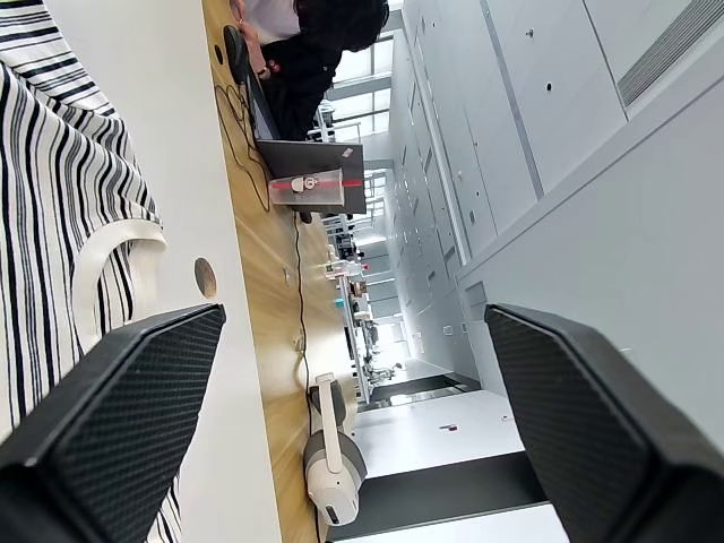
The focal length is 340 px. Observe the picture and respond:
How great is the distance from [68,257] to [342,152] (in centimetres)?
63.1

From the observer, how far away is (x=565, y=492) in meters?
0.067

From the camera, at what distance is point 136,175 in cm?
27.6

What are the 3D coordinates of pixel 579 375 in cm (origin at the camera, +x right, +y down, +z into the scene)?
(3.9, 1.5, 6.1)

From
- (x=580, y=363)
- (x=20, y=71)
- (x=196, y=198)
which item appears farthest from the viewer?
(x=196, y=198)

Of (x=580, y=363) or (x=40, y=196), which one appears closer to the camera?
(x=580, y=363)

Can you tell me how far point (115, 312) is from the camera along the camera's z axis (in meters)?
0.233

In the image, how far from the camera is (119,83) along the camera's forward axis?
0.986ft

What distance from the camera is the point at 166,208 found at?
33.6cm

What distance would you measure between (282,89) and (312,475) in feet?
3.166

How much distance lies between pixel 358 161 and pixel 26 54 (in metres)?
0.623

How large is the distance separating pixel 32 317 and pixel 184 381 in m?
0.162

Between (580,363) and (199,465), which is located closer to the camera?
(580,363)

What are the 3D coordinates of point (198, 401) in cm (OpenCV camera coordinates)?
(-4.1, 2.8, 8.8)

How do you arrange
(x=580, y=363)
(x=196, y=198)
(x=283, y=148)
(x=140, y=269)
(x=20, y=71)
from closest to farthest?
(x=580, y=363)
(x=20, y=71)
(x=140, y=269)
(x=196, y=198)
(x=283, y=148)

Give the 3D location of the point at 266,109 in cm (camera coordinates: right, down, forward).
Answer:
(-24.3, -48.1, 90.5)

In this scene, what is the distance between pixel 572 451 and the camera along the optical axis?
64 mm

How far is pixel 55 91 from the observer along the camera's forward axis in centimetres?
22.2

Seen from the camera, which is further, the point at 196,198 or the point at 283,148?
the point at 283,148

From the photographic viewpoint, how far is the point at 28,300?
0.179 metres

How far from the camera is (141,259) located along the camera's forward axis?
27.0 centimetres

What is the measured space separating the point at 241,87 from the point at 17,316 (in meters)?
0.709

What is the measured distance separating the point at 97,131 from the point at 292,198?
0.548 meters
